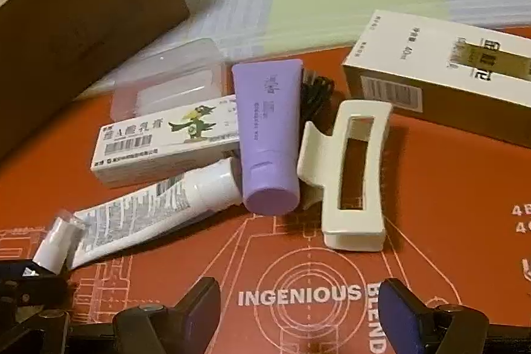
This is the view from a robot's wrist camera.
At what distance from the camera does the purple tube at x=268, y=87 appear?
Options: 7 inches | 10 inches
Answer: 10 inches
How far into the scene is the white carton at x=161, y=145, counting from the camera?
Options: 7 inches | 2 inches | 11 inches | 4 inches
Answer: 11 inches
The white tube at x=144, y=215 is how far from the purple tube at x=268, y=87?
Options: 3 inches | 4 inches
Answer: 4 inches
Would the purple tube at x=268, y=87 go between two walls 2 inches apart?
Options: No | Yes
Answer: Yes
